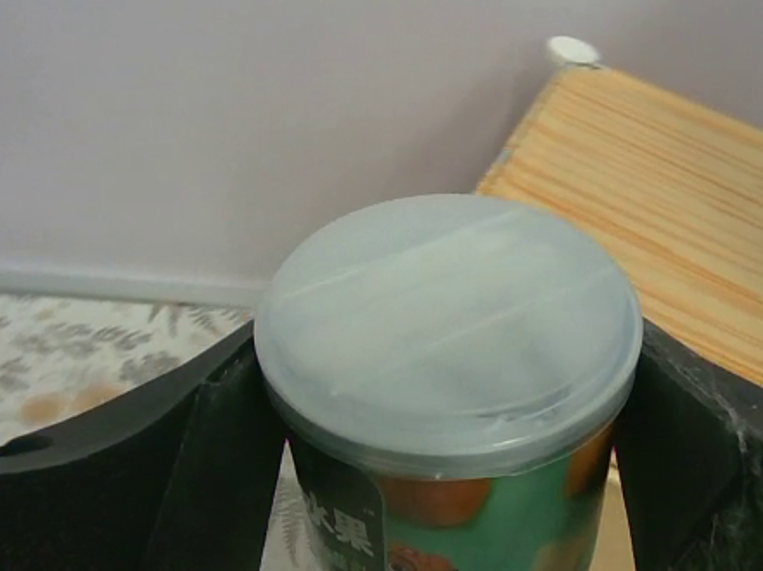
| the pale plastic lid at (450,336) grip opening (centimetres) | 6.2 |
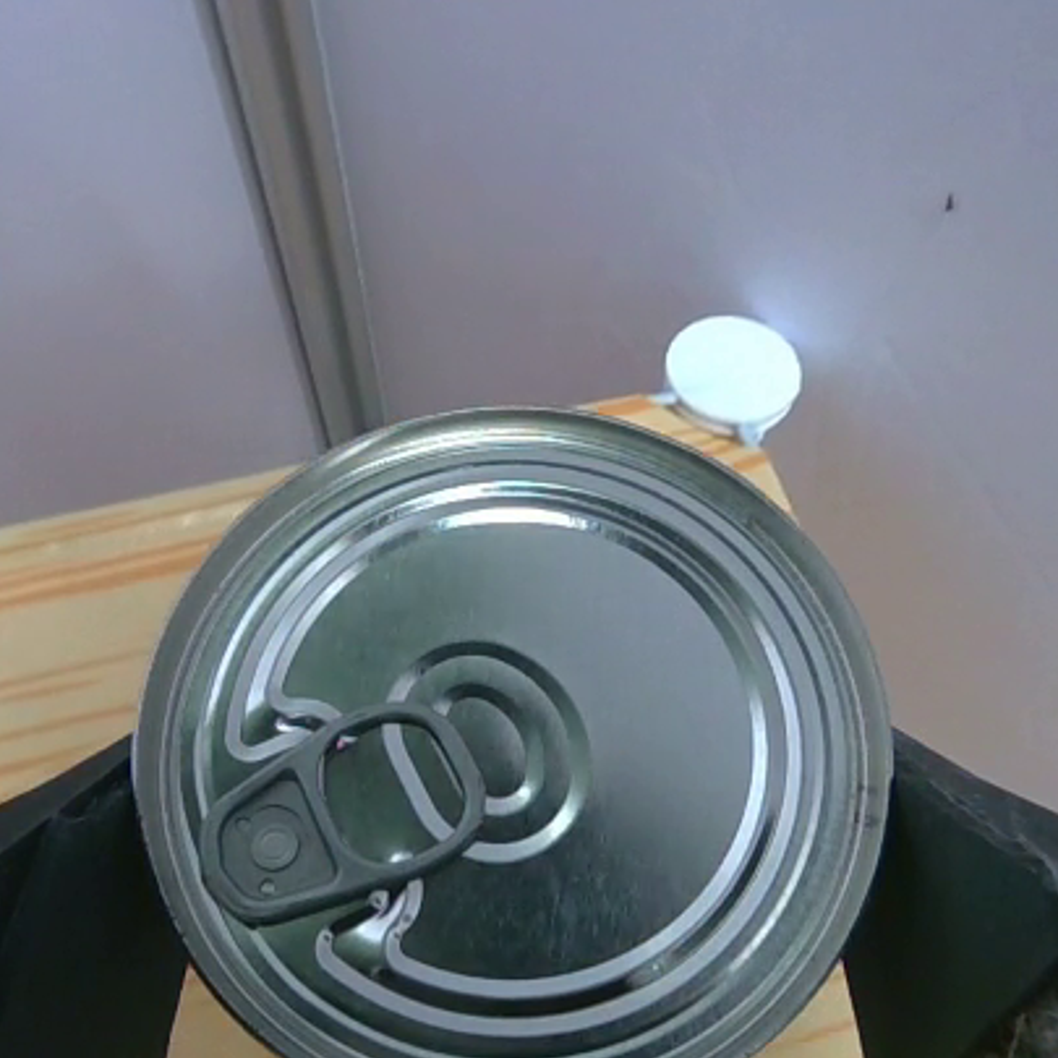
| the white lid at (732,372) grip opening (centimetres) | 3.6 |
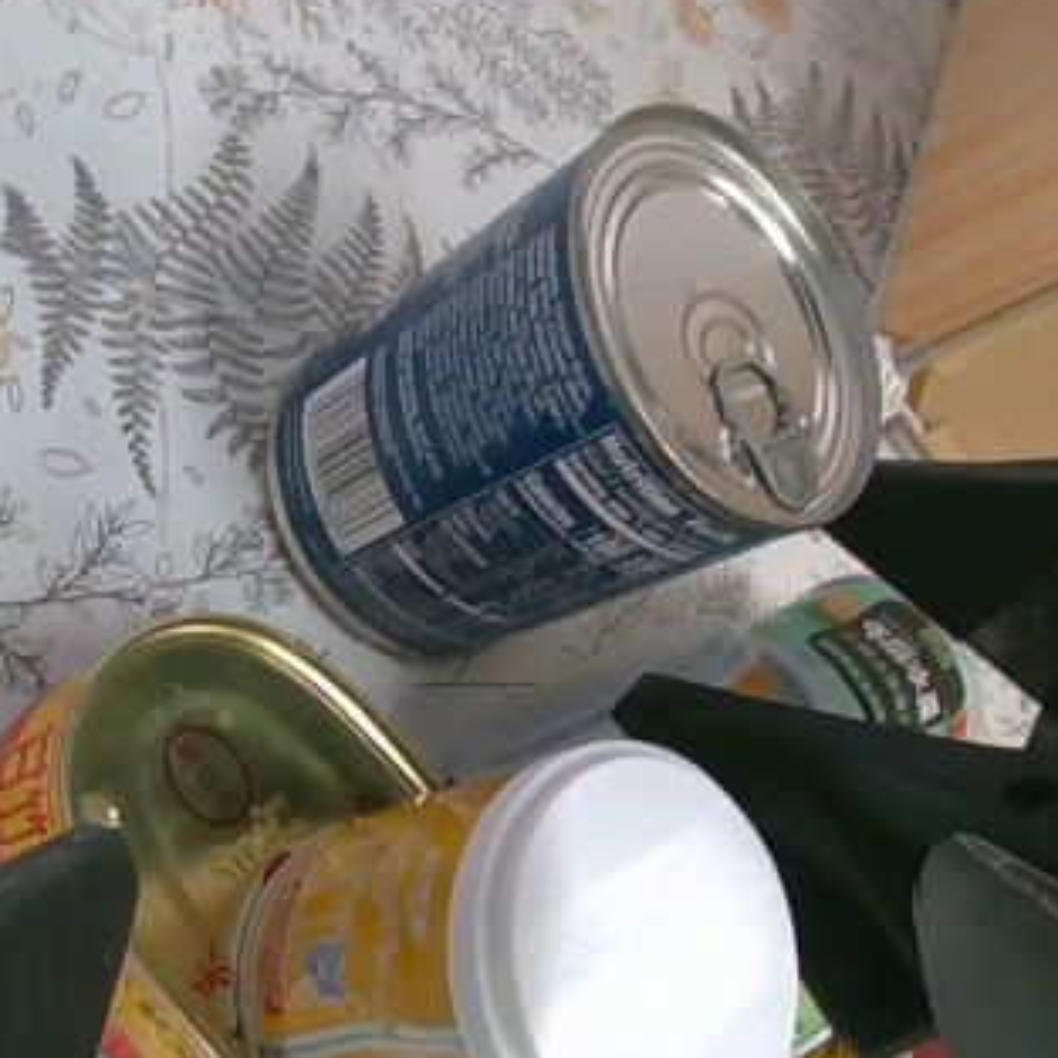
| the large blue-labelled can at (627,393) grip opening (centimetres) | 7.6 |
